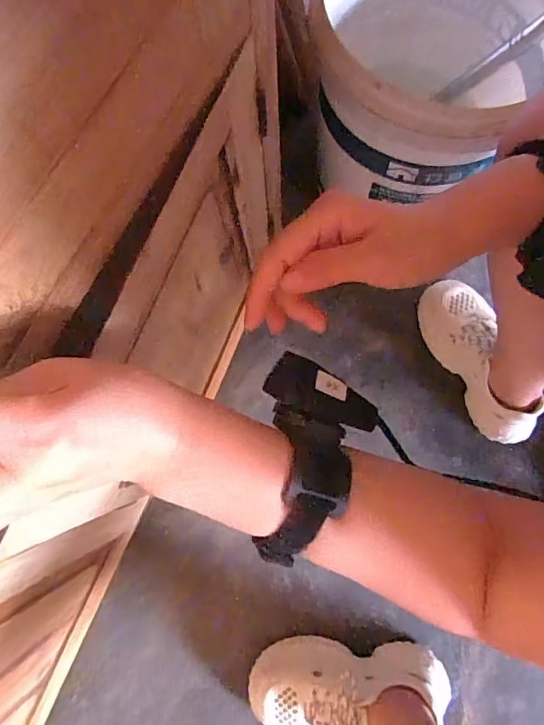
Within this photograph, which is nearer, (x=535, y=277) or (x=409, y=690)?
(x=535, y=277)

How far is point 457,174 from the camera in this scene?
1.877 ft

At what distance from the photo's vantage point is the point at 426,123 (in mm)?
471

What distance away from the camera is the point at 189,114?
0.896ft

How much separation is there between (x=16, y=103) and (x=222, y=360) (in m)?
0.47

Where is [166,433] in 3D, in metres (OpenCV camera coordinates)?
(-0.049, 0.032, 0.233)

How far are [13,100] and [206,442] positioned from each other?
0.17m

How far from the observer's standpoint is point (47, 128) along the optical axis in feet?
0.62

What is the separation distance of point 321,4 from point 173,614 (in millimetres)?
806

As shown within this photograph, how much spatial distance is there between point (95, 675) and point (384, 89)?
0.85 meters

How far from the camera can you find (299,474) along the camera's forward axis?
0.26m

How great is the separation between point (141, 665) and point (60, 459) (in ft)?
2.22

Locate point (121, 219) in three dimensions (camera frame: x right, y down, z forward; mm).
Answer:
(-84, -81, 267)

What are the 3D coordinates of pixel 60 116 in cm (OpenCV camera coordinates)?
(-8.5, -10.0, 19.0)

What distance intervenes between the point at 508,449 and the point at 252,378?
16.42 inches

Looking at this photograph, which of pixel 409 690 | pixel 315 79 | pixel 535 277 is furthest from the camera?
pixel 409 690

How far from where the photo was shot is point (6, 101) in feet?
0.55

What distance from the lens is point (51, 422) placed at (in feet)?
0.60

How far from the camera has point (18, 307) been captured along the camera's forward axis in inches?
9.02

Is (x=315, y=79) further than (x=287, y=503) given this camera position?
Yes

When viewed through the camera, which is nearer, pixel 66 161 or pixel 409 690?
pixel 66 161

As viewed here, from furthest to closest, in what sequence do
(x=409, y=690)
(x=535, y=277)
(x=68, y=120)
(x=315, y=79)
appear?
1. (x=409, y=690)
2. (x=315, y=79)
3. (x=535, y=277)
4. (x=68, y=120)

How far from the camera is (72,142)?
7.97 inches
